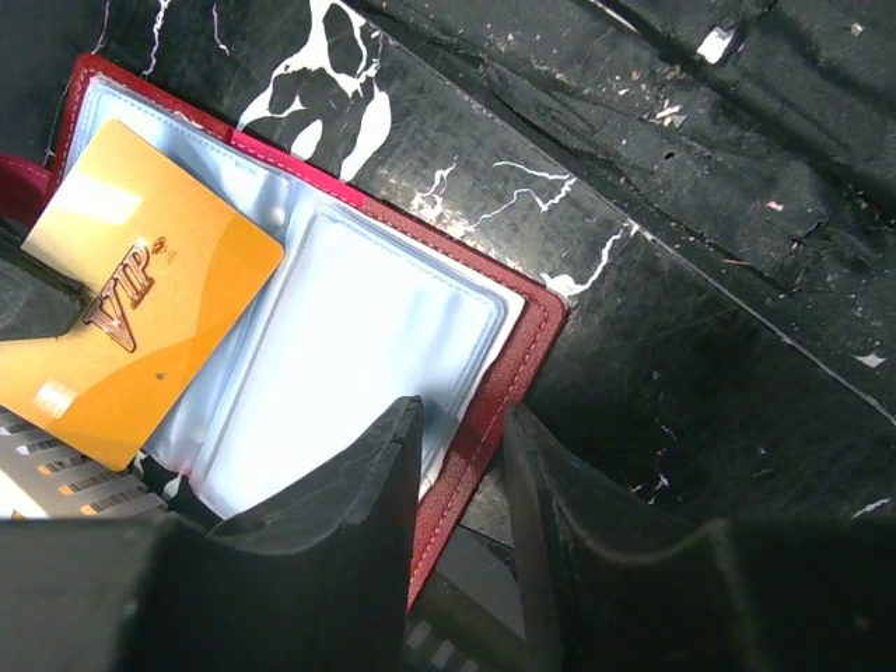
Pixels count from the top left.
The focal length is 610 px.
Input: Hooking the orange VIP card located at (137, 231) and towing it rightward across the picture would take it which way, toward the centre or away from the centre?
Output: toward the centre
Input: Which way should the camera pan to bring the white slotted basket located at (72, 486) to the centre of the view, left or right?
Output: left
